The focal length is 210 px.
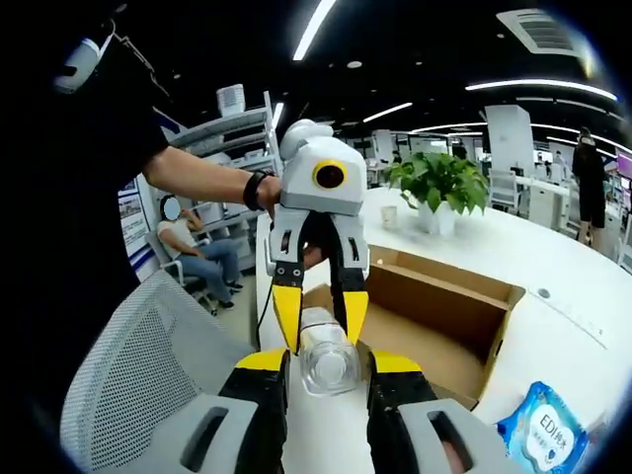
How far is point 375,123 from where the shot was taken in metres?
5.230

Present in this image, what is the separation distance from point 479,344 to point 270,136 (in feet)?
8.009

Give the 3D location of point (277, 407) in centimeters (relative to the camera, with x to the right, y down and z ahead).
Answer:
(-1.7, 5.4, 5.8)

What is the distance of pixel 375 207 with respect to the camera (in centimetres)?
115.3

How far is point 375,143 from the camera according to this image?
5.467m

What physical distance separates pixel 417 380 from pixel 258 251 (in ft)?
2.712

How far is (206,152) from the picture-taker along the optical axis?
8.963 ft

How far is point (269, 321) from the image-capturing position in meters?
0.418

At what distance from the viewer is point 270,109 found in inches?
68.31

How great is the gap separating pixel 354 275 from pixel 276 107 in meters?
4.681

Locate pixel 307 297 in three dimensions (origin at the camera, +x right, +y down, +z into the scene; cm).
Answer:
(-3.0, 7.3, 34.0)

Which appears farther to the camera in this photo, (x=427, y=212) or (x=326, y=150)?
(x=427, y=212)

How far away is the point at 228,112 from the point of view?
5.762ft

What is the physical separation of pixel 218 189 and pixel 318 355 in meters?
0.261

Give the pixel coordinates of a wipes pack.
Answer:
(543, 434)

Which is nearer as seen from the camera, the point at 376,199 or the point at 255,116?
the point at 376,199

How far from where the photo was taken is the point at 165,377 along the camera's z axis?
0.160m

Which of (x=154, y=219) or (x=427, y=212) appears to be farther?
(x=154, y=219)
